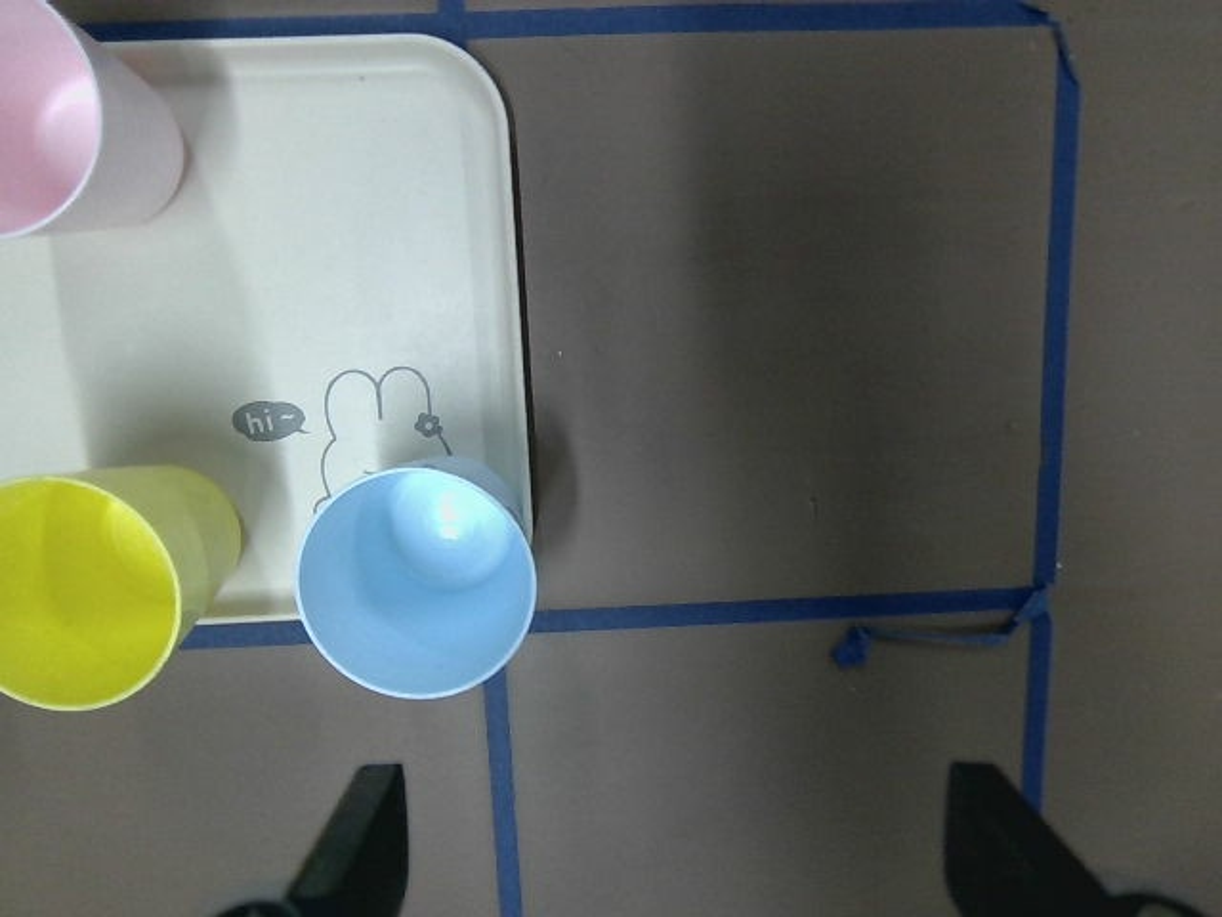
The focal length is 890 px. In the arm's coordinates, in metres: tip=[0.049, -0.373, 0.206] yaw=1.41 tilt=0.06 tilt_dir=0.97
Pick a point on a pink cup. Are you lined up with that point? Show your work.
Pink cup: at (48, 117)
Spot straight below the gripper: (622, 529)
Error right in the picture ≈ -0.209 m
Error up in the picture ≈ 0.165 m
Picture right, in the arm's axes = (cos(yaw), sin(yaw)) = (cos(1.41), sin(1.41)) = (0.160, 0.987)
Picture up, in the arm's axes = (-sin(yaw), cos(yaw)) = (-0.987, 0.160)
Move = error right × picture right + error up × picture up = -0.209 × (0.160, 0.987) + 0.165 × (-0.987, 0.160) = (-0.196, -0.180) m
Goal = tip + move = (0.049, -0.373) + (-0.196, -0.180) = (-0.147, -0.553) m
Length of the move = √((-0.196)² + (-0.180)²) = 0.266 m
Lined up (within 0.02 m)? 0.266 ≥ 0.02, so no
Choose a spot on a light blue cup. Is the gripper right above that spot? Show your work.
Light blue cup: at (417, 583)
Spot straight below the gripper: (622, 529)
Error right in the picture ≈ -0.084 m
Error up in the picture ≈ -0.018 m
Picture right, in the arm's axes = (cos(yaw), sin(yaw)) = (cos(1.41), sin(1.41)) = (0.160, 0.987)
Picture up, in the arm's axes = (-sin(yaw), cos(yaw)) = (-0.987, 0.160)
Move = error right × picture right + error up × picture up = -0.084 × (0.160, 0.987) + (-0.018) × (-0.987, 0.160) = (0.004, -0.086) m
Goal = tip + move = (0.049, -0.373) + (0.004, -0.086) = (0.053, -0.459) m
Length of the move = √(0.004² + (-0.086)²) = 0.086 m
Lined up (within 0.02 m)? 0.086 ≥ 0.02, so no
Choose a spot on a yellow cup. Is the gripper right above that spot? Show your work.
Yellow cup: at (96, 595)
Spot straight below the gripper: (622, 529)
Error right in the picture ≈ -0.200 m
Error up in the picture ≈ -0.012 m
Picture right, in the arm's axes = (cos(yaw), sin(yaw)) = (cos(1.41), sin(1.41)) = (0.160, 0.987)
Picture up, in the arm's axes = (-sin(yaw), cos(yaw)) = (-0.987, 0.160)
Move = error right × picture right + error up × picture up = -0.200 × (0.160, 0.987) + (-0.012) × (-0.987, 0.160) = (-0.020, -0.199) m
Goal = tip + move = (0.049, -0.373) + (-0.020, -0.199) = (0.029, -0.572) m
Length of the move = √((-0.020)² + (-0.199)²) = 0.200 m
Lined up (within 0.02 m)? 0.200 ≥ 0.02, so no
